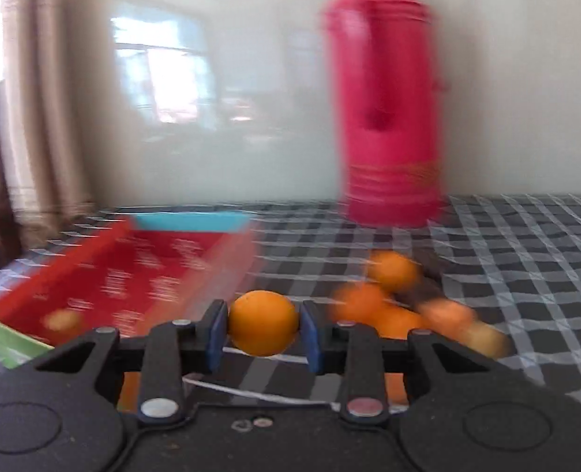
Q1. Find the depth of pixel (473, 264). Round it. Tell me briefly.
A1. Depth: 31 cm.

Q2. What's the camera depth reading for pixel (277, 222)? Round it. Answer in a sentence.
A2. I'd estimate 48 cm.

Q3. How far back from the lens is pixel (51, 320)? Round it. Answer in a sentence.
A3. Its depth is about 24 cm.

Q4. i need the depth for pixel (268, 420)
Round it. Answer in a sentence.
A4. The camera is 6 cm from pixel (268, 420).

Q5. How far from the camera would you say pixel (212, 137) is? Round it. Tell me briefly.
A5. Somewhere near 59 cm.

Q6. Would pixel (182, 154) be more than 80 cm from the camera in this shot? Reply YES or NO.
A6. NO

